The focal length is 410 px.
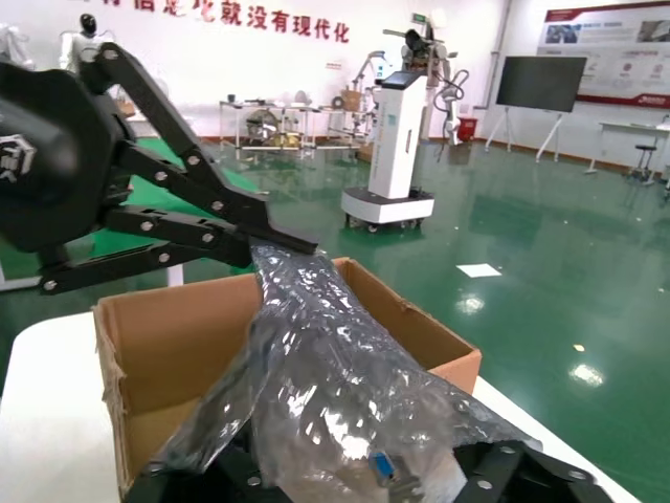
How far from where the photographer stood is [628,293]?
258.8 centimetres

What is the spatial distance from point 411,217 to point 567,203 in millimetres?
2191

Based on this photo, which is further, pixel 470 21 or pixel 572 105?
pixel 470 21

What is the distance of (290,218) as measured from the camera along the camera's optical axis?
11.324ft

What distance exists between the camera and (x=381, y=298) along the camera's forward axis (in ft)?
1.67

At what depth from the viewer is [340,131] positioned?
590.9 centimetres

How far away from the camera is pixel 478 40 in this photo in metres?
6.52

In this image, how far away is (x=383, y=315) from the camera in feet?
1.66

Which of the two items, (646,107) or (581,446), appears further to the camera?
(646,107)

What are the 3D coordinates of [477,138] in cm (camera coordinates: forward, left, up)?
(718.1, -247.0, 202.3)

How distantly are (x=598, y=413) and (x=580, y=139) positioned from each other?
17.974ft

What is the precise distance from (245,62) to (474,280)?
14.756 feet

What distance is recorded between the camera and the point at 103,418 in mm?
491

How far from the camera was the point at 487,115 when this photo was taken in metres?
6.90

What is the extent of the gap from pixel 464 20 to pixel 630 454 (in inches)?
260.08

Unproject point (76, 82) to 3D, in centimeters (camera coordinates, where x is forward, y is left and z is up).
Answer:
(16.5, 10.6, 7.0)

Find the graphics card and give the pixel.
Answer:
[382, 465]
